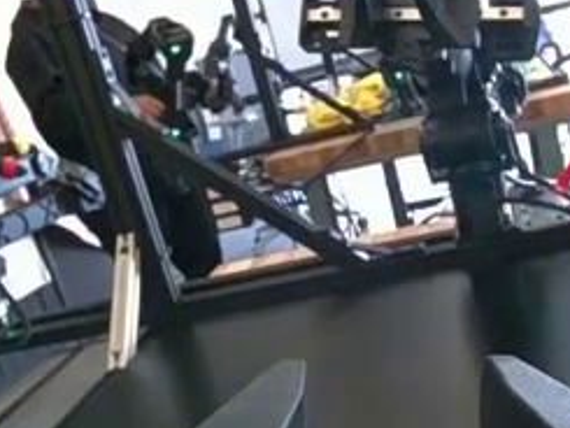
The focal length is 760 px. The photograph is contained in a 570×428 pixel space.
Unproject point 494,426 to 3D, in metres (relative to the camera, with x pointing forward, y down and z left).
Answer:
(0.096, 0.028, -0.028)

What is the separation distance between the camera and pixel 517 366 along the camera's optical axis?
0.100 m

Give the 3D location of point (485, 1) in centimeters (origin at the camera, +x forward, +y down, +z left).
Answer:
(57.6, -16.0, -15.2)

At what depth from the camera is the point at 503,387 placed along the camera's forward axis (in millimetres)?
93

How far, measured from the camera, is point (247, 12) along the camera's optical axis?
2.244 metres

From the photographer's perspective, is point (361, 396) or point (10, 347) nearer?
point (361, 396)

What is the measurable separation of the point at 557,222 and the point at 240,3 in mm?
1717

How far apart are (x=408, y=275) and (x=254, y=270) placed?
208mm

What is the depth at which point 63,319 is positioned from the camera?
948 mm

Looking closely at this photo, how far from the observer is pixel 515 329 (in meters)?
0.570

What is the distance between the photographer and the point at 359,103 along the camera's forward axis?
84.44 inches

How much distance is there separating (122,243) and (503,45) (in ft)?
1.523

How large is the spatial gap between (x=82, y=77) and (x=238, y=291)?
0.276 m

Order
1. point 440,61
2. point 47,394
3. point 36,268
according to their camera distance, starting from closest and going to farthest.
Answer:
point 440,61 < point 47,394 < point 36,268

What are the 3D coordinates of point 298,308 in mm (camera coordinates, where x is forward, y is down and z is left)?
(774, 97, -15)

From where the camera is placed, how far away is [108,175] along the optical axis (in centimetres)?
82.5

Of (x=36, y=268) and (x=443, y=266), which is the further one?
(x=36, y=268)

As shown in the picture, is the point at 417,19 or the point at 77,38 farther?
the point at 77,38

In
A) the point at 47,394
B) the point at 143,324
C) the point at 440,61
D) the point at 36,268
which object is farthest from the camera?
the point at 36,268

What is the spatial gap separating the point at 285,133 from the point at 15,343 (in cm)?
136.3

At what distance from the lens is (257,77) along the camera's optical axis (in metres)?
2.203

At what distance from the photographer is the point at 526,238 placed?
28.88 inches

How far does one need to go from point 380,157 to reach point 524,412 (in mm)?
1916
